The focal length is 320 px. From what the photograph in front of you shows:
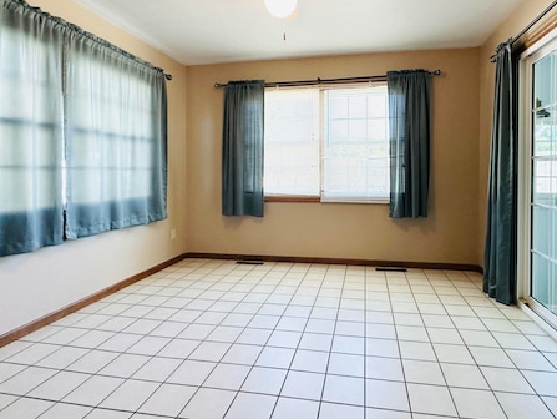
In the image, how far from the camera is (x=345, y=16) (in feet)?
9.03

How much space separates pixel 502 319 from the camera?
247 cm

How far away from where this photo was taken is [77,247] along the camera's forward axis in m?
2.96

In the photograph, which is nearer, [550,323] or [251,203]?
[550,323]

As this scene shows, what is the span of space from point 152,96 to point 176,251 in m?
1.93

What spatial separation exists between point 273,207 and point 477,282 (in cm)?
247

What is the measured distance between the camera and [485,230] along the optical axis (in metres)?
3.08

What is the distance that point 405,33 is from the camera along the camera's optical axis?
3048mm

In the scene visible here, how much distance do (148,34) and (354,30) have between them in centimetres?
216

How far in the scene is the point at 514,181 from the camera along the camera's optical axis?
254 centimetres

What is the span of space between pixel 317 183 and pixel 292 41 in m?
1.69

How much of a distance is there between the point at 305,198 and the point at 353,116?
3.88 feet

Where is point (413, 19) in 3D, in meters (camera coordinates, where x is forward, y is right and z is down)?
(2.75, 1.27, -1.79)

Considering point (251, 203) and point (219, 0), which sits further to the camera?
point (251, 203)

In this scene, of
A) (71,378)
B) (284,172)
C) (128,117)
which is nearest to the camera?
(71,378)

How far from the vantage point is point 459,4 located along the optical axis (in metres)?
2.45

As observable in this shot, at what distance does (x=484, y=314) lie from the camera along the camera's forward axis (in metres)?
2.57

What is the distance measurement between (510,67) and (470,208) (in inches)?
64.9

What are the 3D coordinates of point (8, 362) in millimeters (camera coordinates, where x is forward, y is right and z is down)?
(2251, -1602, 891)

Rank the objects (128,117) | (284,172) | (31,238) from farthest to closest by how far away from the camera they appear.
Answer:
1. (284,172)
2. (128,117)
3. (31,238)

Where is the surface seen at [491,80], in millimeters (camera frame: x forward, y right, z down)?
(3059, 2242, -1357)

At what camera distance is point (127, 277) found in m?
3.56
